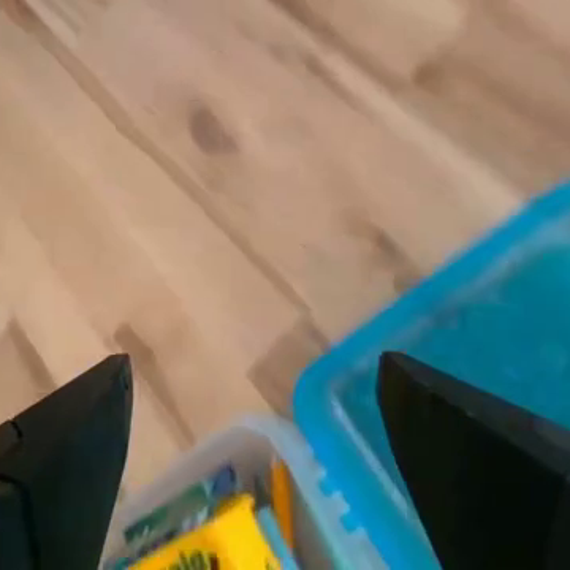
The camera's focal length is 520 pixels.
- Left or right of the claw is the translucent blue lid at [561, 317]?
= right
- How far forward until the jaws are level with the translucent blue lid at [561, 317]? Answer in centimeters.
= 7.3
